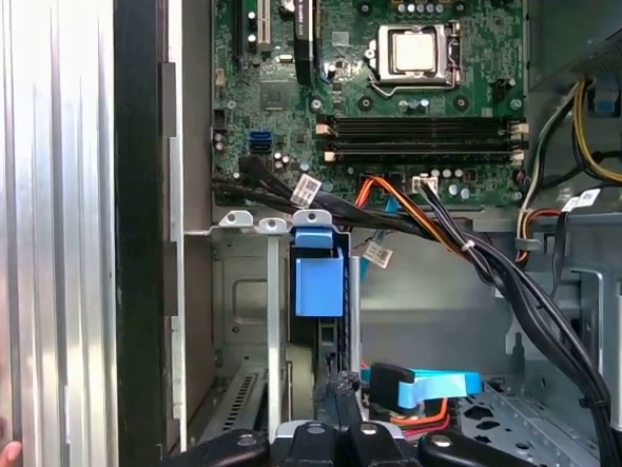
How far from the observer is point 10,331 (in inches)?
13.54

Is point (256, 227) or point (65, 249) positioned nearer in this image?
point (256, 227)

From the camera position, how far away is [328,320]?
19.3 cm

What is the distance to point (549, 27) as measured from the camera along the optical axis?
0.310 m

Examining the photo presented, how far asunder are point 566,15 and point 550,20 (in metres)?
0.023

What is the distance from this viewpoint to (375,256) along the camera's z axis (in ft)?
0.958

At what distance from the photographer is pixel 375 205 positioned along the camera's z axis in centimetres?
32.5

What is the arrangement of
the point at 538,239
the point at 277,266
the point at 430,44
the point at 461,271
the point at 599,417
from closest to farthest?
the point at 277,266, the point at 599,417, the point at 538,239, the point at 430,44, the point at 461,271

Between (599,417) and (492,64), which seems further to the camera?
(492,64)

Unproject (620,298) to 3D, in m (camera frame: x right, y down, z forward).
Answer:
(0.136, 0.029, 0.182)

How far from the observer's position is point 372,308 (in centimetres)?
34.7

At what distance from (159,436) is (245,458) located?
0.091 m

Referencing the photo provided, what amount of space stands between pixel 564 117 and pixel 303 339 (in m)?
0.287

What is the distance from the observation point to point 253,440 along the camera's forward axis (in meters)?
0.106

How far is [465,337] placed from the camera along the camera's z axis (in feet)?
1.138

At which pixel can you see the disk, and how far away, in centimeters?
(318, 279), 18.8 centimeters

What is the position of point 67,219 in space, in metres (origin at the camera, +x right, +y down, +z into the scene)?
(-0.203, -0.011, 0.345)

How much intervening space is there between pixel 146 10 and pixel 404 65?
0.211 meters
